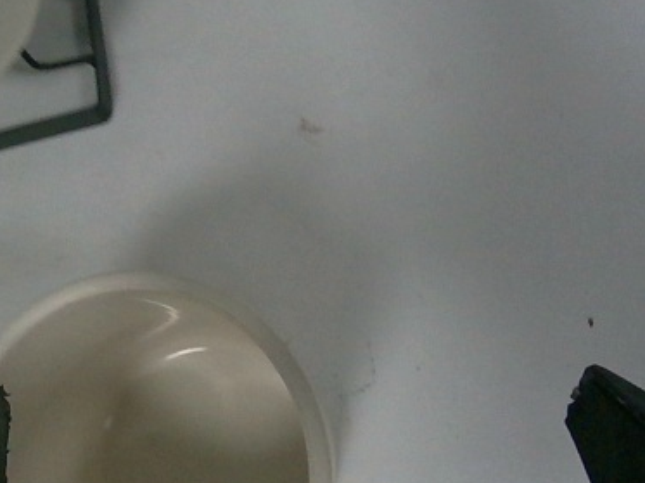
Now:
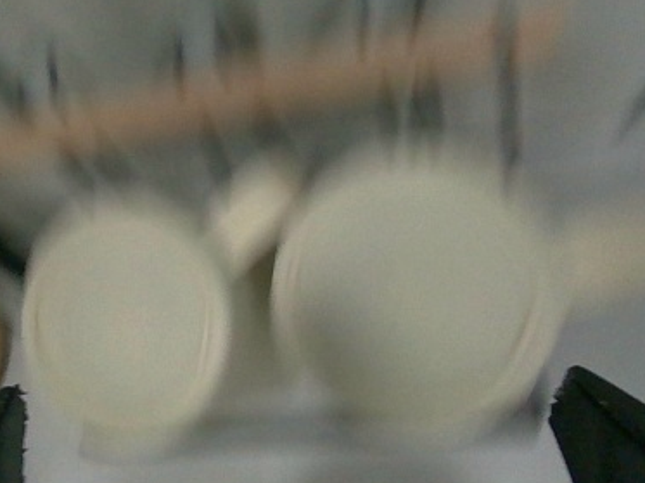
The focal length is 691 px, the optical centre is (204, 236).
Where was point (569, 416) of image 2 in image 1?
on the gripper
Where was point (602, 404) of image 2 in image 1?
on the gripper
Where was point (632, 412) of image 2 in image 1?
on the gripper
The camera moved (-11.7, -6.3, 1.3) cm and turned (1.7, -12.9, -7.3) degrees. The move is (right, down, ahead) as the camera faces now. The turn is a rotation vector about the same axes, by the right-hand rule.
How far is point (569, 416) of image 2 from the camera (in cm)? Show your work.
Match in image 1: it moves with the camera, so can't triangulate
Depth by eye ~ 9.8 cm
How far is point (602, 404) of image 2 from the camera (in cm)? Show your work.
Match in image 1: it moves with the camera, so can't triangulate
Depth by eye ~ 9.0 cm
